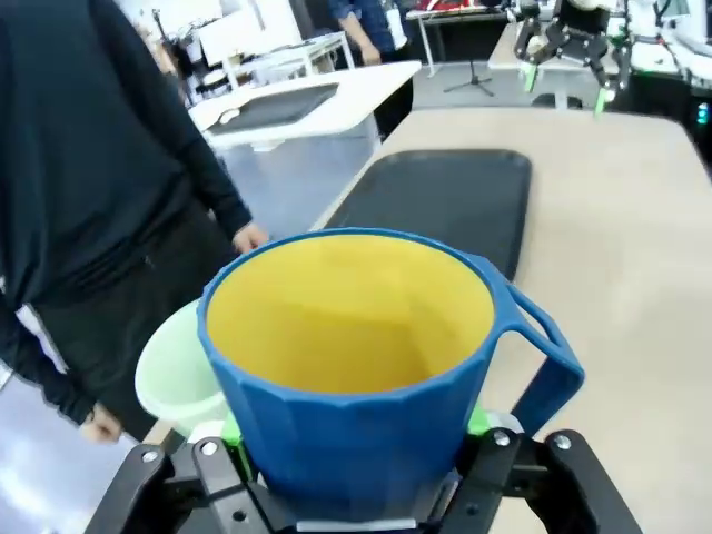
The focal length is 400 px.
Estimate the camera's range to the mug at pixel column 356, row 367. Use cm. Estimated at 14.4 centimetres.
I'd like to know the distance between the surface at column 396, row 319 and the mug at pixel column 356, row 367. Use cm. 2.5 centimetres
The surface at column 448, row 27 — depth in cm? I'd estimate 378.0 centimetres.
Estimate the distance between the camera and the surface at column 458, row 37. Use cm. It's roughly 382.3 centimetres from the lens.
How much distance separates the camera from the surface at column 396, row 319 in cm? 13.3 centimetres from the camera.
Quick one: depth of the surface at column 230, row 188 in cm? It's 63.8 centimetres away.
